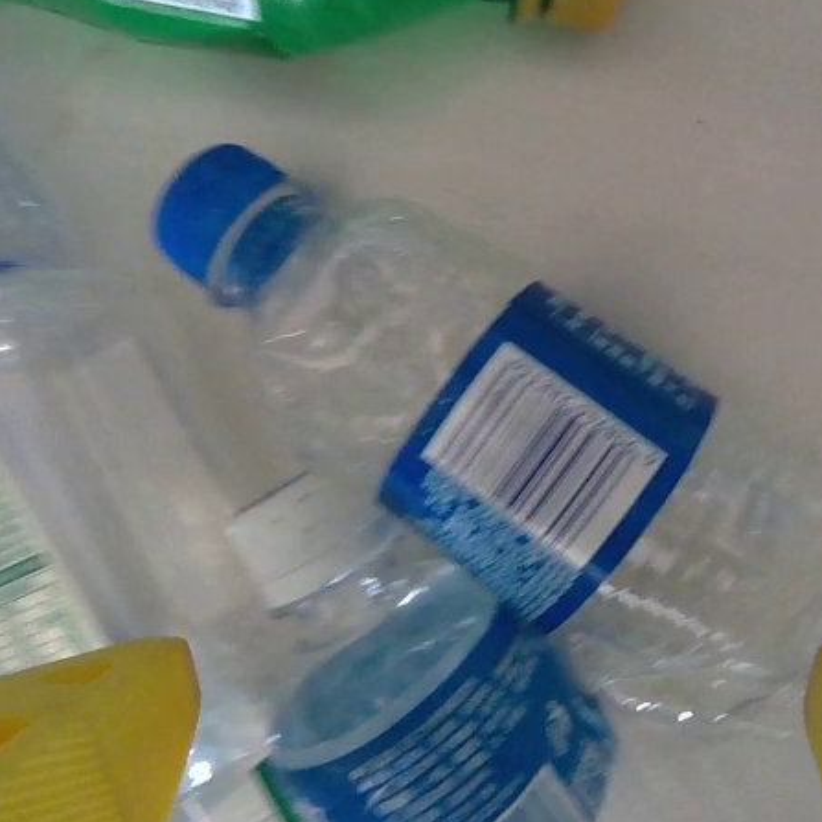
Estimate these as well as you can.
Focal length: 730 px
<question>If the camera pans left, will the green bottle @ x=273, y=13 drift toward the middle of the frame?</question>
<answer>Yes.</answer>
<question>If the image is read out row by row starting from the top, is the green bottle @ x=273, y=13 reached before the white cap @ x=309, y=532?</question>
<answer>Yes.</answer>
